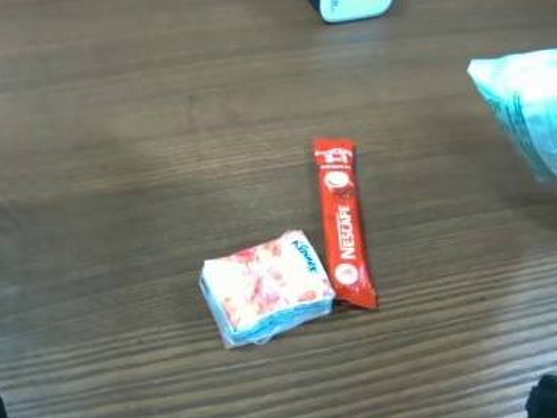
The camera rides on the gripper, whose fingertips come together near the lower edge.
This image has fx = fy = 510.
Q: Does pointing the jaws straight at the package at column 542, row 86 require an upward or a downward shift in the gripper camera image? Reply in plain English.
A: Move the hand up.
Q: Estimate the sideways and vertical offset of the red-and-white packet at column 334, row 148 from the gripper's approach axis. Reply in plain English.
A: Move the gripper 2.1 inches right and 2.0 inches down.
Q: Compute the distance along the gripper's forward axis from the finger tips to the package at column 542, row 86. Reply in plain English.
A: 8.8 inches from the fingertips.
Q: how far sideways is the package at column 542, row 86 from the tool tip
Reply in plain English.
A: About 6.2 inches right.
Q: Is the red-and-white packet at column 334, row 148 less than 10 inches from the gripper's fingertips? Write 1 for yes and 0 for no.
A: 0
